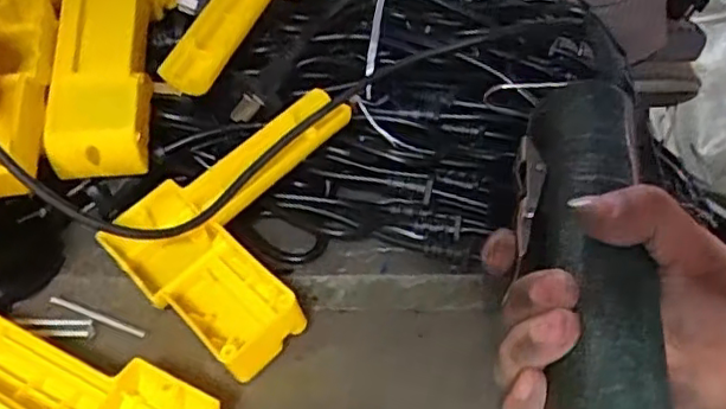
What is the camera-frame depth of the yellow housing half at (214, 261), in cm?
36.5
